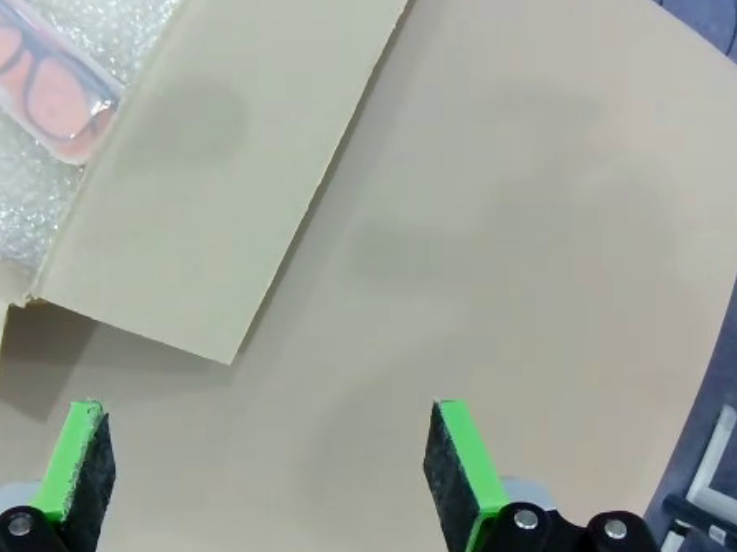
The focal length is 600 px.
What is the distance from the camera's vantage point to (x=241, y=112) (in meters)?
0.307

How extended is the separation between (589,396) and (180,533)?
29.9 cm

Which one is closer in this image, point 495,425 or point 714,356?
point 495,425

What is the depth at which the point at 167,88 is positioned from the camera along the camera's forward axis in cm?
27.6

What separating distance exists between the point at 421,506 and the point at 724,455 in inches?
58.83

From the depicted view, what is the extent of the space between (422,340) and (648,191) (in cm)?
21.0

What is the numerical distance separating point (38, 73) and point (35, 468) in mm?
268

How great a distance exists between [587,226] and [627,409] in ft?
0.455

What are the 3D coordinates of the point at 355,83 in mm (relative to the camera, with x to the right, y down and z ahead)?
(-7, -119, 354)

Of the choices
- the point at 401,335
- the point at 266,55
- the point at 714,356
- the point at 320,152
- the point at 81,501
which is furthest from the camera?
the point at 714,356

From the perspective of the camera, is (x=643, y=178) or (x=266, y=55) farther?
(x=643, y=178)

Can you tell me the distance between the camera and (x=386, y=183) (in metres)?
0.385

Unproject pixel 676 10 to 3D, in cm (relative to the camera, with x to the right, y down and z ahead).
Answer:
(92.4, -76.7, 147.1)

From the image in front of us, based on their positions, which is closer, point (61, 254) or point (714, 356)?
point (61, 254)

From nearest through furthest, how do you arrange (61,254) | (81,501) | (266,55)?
(81,501) < (61,254) < (266,55)

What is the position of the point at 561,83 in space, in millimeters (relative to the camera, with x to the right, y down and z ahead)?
(144, -141, 409)

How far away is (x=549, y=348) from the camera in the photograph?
40.0cm

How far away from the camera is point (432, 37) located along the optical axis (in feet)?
1.290

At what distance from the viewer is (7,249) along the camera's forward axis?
330 mm

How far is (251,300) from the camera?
1.123ft

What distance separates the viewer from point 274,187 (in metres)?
0.333

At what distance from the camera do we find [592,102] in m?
0.413

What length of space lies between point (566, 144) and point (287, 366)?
0.249 meters
